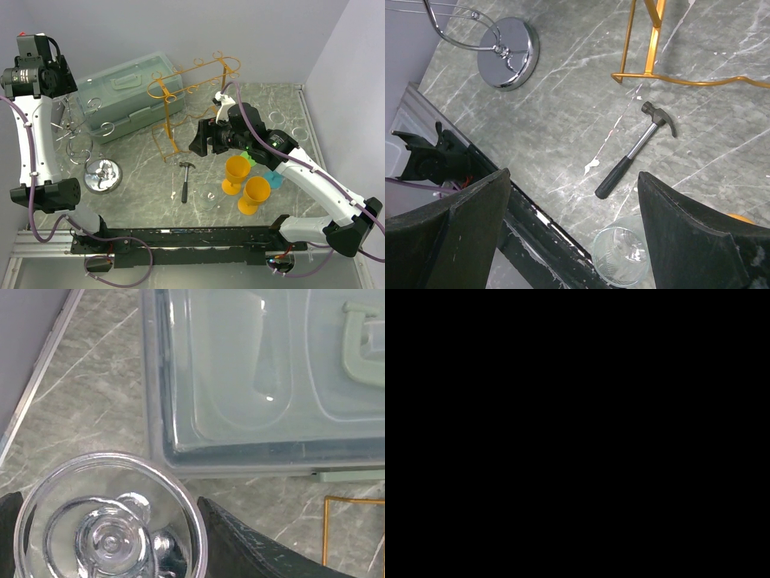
1. For this image, is the camera closer to the spot at (79, 562) or not, when compared with the spot at (0, 381)?
yes
2. The spot at (18, 541) is how far from the camera?
Roughly 5.1 in from the viewpoint.
3. Checking: how far is the spot at (18, 541) from the spot at (82, 572)?
Straight line: 1.1 in.
4. How long would a straight line from the spot at (215, 385) to the spot at (101, 429) be?
About 9.6 in apart.
